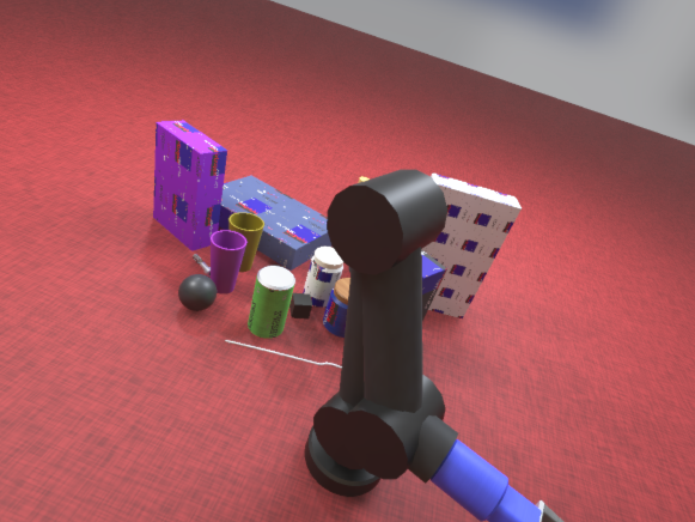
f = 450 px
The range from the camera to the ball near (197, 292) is 79.6 centimeters.
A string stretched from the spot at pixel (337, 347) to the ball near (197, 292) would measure 27.2 centimeters.
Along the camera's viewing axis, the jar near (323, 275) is 88.5 centimeters out.
